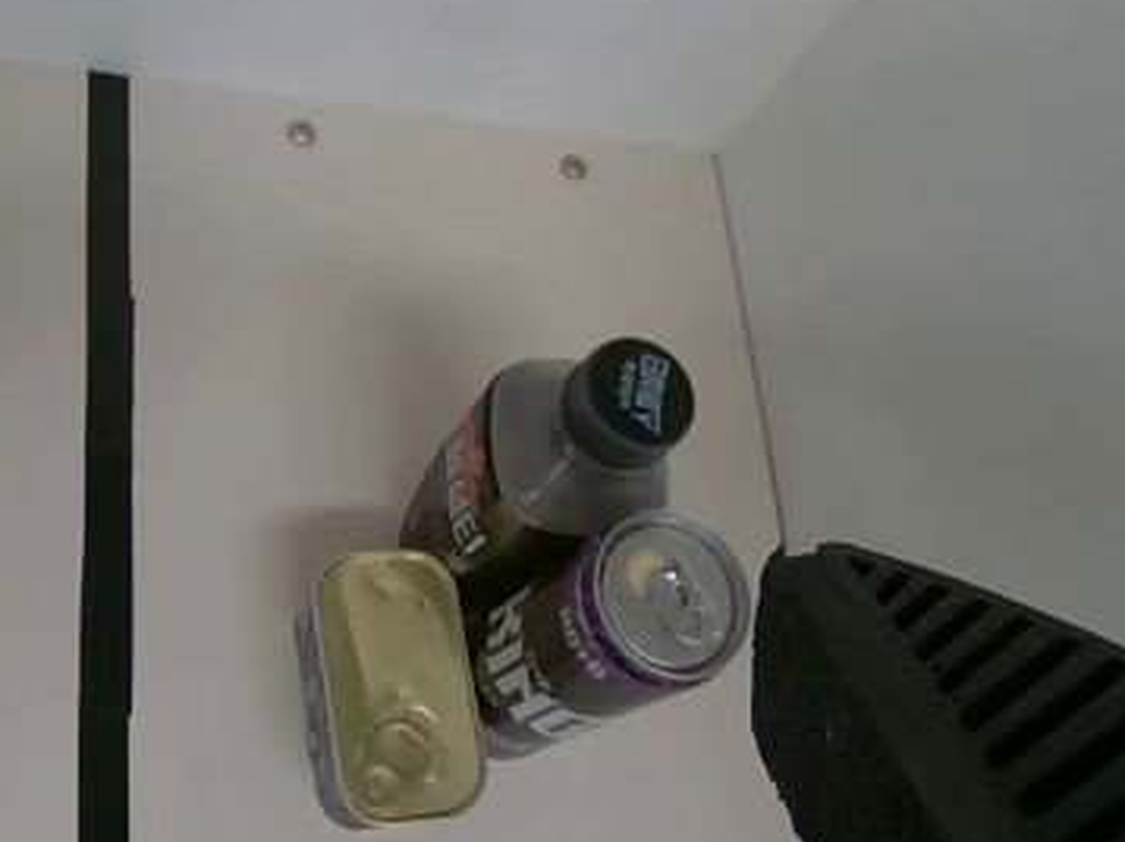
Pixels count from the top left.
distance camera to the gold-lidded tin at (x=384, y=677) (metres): 0.451
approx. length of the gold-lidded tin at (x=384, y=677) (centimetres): 9.7
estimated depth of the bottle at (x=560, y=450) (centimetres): 40.4
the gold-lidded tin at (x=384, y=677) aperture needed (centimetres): 6.1
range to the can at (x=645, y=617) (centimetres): 37.8
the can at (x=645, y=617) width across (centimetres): 4.9
